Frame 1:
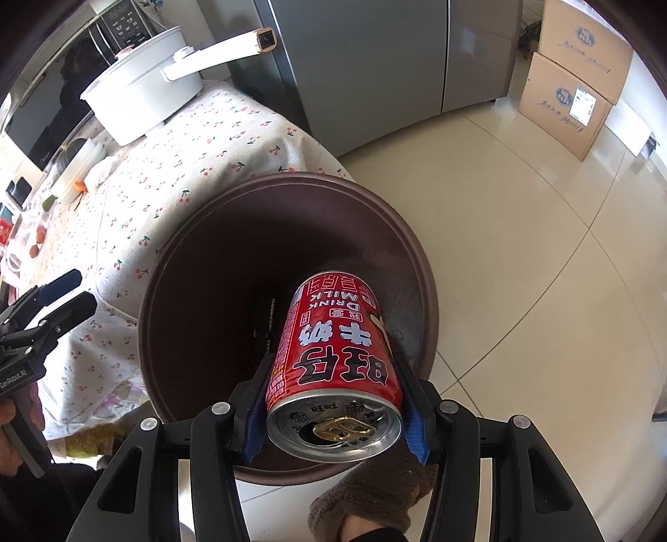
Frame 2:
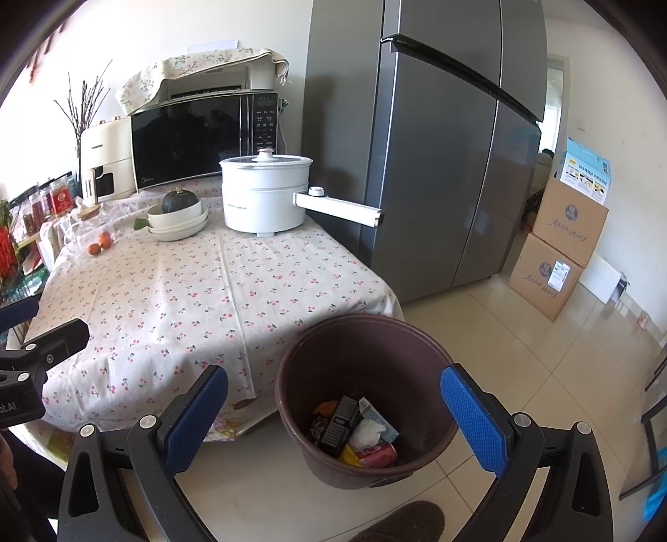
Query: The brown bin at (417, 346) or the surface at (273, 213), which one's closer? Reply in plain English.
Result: Comparing the surface at (273, 213) with the brown bin at (417, 346), the nearer to the camera is the brown bin at (417, 346).
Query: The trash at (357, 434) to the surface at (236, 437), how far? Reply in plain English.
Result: As the crow flies, the trash at (357, 434) to the surface at (236, 437) is 229 mm.
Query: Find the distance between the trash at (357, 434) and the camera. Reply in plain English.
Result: Along the camera's viewing axis, the trash at (357, 434) is 442 mm out.
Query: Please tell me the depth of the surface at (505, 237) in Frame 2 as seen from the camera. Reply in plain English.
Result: The range from the camera to the surface at (505, 237) in Frame 2 is 958 mm.
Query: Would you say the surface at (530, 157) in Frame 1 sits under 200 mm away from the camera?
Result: No.
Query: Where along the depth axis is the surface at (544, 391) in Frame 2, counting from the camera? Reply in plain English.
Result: In camera coordinates, the surface at (544, 391) in Frame 2 has a depth of 597 mm.
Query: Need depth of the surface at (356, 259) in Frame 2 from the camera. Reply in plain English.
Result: The range from the camera to the surface at (356, 259) in Frame 2 is 521 mm.
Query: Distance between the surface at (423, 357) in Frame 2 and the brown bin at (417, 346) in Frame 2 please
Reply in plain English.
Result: The direct distance between the surface at (423, 357) in Frame 2 and the brown bin at (417, 346) in Frame 2 works out to 22 mm.
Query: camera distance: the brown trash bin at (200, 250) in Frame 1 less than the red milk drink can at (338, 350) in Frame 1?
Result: No.
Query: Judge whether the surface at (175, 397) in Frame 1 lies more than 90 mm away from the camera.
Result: Yes.
